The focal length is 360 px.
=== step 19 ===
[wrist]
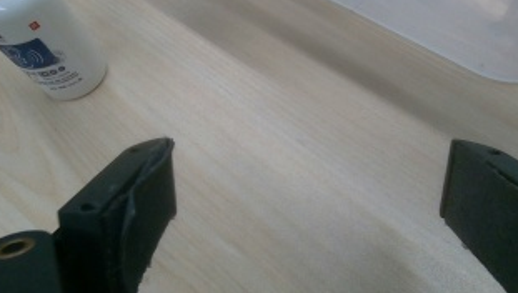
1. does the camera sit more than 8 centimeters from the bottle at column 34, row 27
Yes.
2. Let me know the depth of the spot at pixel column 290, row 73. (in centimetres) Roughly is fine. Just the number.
16
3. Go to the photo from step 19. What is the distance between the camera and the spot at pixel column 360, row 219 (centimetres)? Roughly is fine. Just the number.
13
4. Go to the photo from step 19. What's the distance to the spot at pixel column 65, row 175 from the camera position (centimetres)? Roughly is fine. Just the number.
15
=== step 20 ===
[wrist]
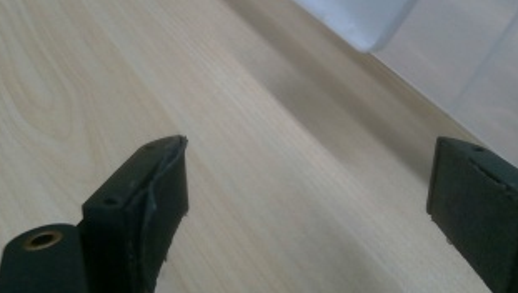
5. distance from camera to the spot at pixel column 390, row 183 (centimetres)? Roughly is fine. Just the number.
16
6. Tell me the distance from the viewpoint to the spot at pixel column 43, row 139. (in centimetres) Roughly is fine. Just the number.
19
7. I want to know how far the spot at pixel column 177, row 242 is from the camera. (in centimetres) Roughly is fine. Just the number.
16
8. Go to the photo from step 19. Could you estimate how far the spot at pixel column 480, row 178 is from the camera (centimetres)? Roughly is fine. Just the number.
8
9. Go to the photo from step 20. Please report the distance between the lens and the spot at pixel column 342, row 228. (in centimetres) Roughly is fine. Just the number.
15
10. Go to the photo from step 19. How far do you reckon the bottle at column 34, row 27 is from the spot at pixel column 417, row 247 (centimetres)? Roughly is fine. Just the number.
16
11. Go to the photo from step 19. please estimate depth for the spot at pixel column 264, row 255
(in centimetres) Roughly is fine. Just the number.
13
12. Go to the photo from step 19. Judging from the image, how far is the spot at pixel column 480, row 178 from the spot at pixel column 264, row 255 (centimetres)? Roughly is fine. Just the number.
8
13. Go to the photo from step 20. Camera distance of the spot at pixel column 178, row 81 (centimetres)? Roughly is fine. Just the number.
19
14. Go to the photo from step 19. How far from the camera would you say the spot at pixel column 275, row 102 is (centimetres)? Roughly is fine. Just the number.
16
